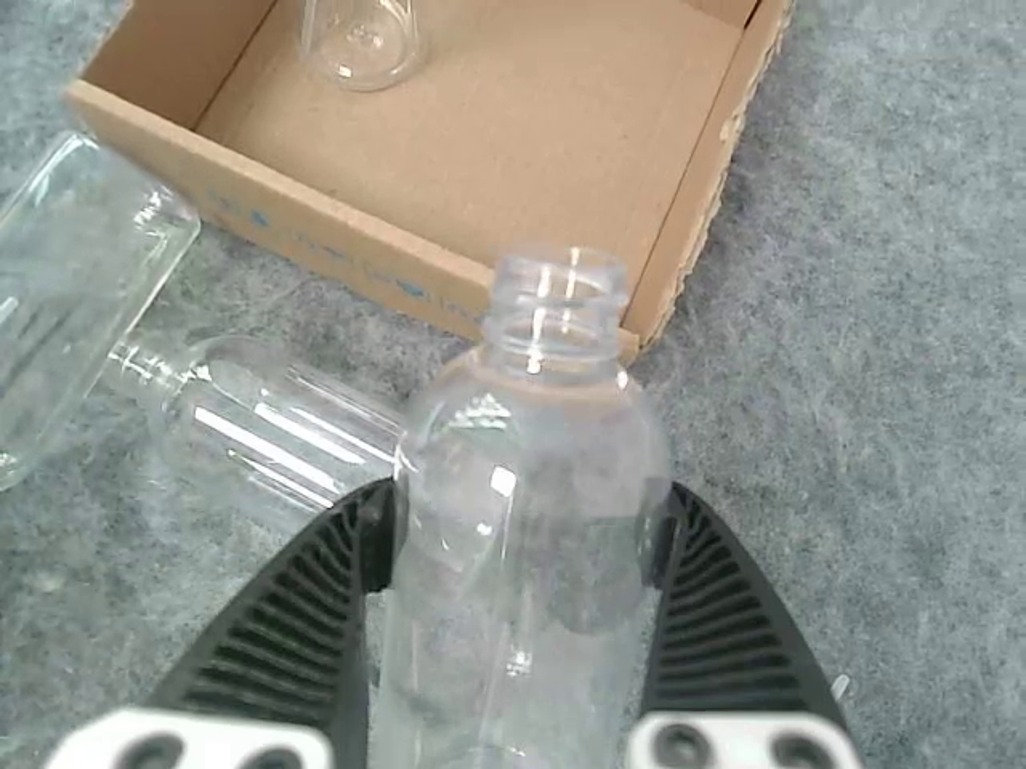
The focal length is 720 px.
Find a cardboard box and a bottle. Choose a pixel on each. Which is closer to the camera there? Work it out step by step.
Cardboard box: at (565, 120), depth ≈ 25.7 cm
Bottle: at (533, 465), depth ≈ 12.8 cm
Compare the depths: 12.8 < 25.7
Answer: bottle
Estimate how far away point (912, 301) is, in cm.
27.1
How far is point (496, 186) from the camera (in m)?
0.249
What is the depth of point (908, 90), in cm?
29.6
